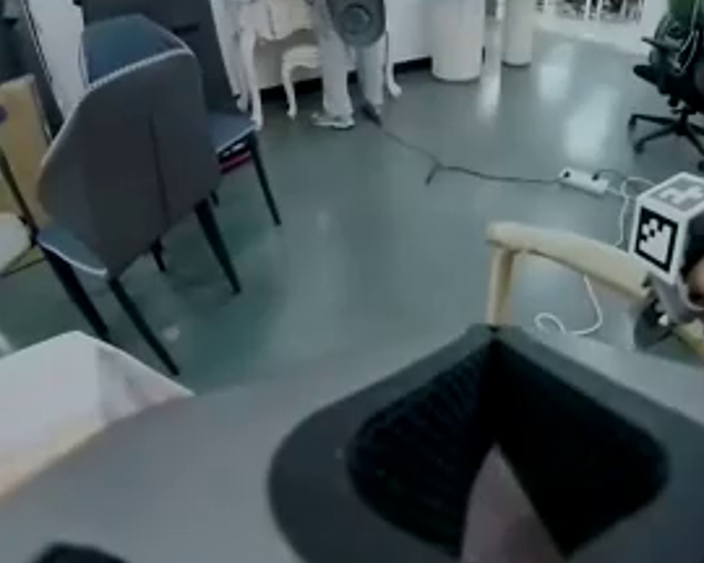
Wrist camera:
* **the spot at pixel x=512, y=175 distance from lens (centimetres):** 166.6
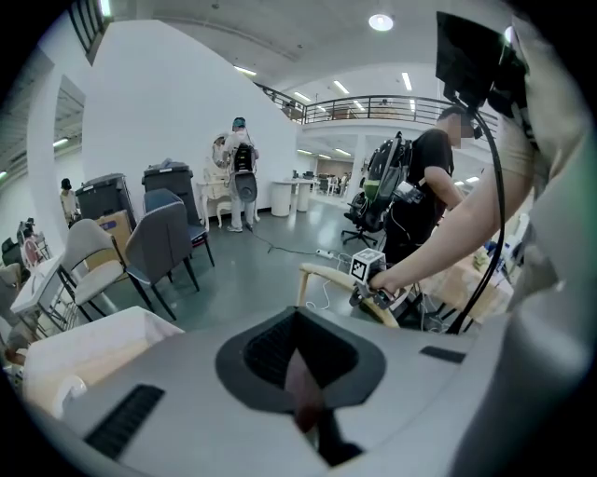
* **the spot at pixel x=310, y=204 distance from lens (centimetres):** 430.5
